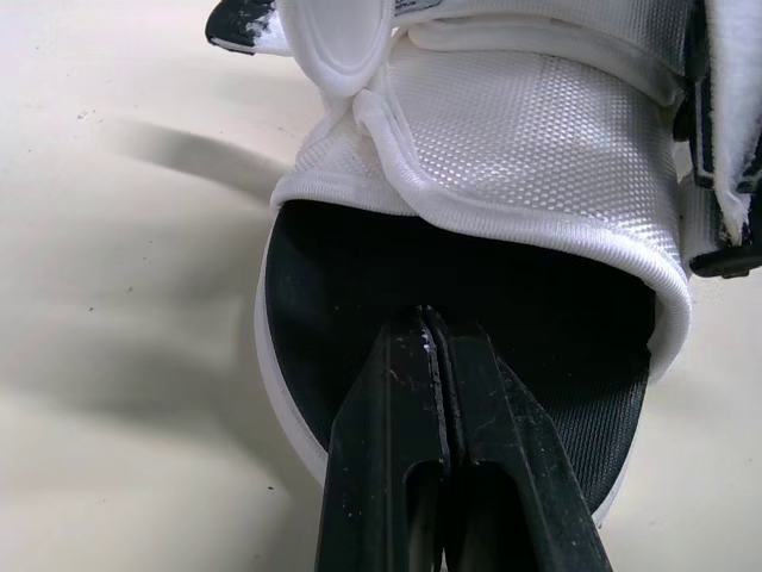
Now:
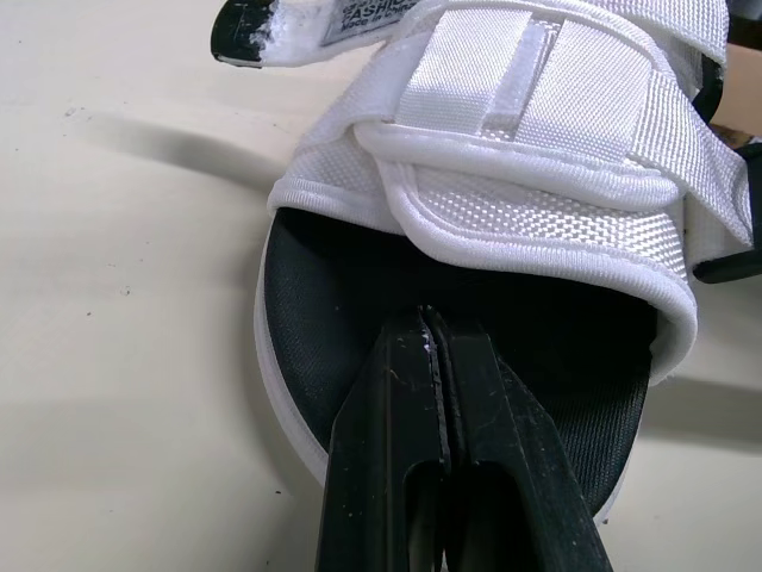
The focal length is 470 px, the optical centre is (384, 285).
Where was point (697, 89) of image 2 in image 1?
moved
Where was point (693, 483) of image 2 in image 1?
[687, 484]
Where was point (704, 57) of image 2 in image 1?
moved
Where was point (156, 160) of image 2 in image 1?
[164, 161]
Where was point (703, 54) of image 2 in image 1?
moved
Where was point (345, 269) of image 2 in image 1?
[345, 269]
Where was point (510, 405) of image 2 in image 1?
on the gripper
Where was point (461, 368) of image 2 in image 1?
on the gripper
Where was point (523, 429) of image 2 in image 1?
on the gripper
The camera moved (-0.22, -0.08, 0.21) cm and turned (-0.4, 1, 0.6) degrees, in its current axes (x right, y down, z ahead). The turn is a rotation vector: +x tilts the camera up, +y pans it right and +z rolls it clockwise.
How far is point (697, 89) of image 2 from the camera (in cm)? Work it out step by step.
Match in image 1: it moved, so can't triangulate
Depth ~ 10.6 cm
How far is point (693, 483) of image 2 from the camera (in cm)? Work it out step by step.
Match in image 1: (687, 484)
Lens distortion: small
Without the rotation = (687, 484) rotated by (0.4, -1, -0.6) degrees = (677, 475)
Disparity in x = 677 - 693 = -16 px
Pixels from centre = 677 - 384 = 293 px
Depth = (focal length * move right - pixels from centre * move ahead) / disparity = (470 * (-0.22) - 293 * 0.21) / (-16) = (-103.4 - 61.53) / (-16) = -164.93 / (-16) = 10.3 cm
